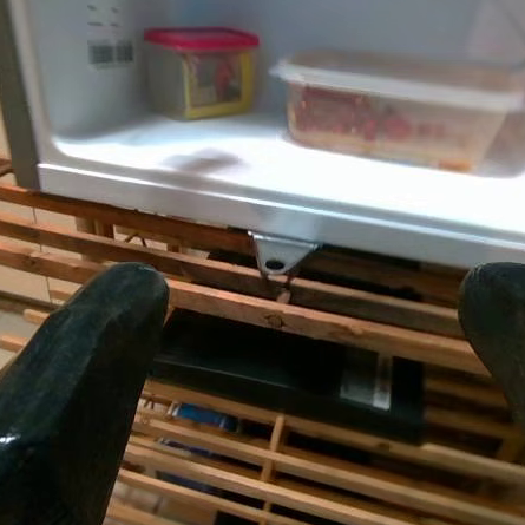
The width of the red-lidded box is 9.9 centimeters.
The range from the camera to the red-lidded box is 40.7 centimeters.
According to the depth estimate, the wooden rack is 27.3 centimeters from the camera.
